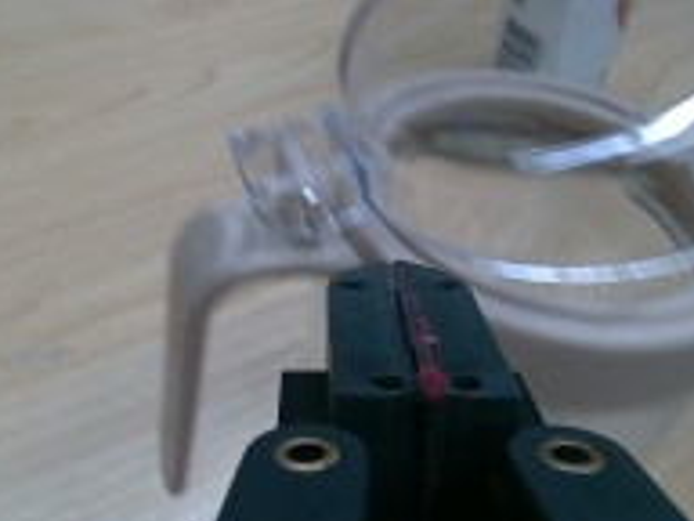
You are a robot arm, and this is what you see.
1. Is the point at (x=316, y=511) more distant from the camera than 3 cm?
yep
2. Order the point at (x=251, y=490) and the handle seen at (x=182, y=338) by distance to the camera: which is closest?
the point at (x=251, y=490)
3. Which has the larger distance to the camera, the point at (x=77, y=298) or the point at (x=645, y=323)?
the point at (x=77, y=298)
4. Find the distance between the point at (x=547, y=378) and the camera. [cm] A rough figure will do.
12 cm
